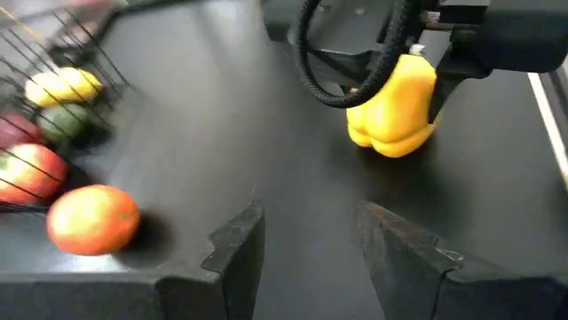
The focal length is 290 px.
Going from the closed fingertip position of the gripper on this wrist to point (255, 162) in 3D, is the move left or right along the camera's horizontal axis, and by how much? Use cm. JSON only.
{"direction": "left", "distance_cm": 4.5}

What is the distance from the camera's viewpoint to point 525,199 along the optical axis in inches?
8.77

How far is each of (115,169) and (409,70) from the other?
37.1 centimetres

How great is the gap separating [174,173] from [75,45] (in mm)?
448

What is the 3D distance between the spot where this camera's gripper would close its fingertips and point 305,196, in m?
0.170

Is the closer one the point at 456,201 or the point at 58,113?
the point at 456,201

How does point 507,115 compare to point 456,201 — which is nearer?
point 456,201

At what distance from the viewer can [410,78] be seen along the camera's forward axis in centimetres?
21.8

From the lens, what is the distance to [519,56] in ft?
0.482

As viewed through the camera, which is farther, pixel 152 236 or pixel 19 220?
pixel 19 220

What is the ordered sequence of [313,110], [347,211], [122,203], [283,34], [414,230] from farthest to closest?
1. [313,110]
2. [122,203]
3. [347,211]
4. [283,34]
5. [414,230]

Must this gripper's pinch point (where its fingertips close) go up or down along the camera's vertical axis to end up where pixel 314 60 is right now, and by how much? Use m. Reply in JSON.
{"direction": "up", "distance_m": 0.077}

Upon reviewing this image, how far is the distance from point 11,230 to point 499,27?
0.554 m

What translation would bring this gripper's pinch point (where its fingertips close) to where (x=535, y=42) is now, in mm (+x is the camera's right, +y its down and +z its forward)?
(111, -78, 29)

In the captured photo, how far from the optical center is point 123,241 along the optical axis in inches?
11.55

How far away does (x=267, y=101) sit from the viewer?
36.2cm

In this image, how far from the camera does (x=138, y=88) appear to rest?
469 mm

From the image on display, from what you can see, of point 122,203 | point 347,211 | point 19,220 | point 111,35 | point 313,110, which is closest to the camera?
point 347,211

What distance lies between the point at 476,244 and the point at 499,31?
0.152 meters

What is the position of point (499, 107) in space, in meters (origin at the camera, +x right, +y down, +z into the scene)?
(0.201, -0.052, 0.268)

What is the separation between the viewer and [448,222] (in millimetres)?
230

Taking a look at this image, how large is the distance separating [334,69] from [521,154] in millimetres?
195

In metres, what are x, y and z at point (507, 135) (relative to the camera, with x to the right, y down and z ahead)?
(0.196, -0.024, 0.252)

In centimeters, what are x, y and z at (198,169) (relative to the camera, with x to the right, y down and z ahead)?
(-10.4, 0.8, 33.9)

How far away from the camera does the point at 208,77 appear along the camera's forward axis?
42.7cm

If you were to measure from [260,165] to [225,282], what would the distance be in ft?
0.839

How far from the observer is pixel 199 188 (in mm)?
323
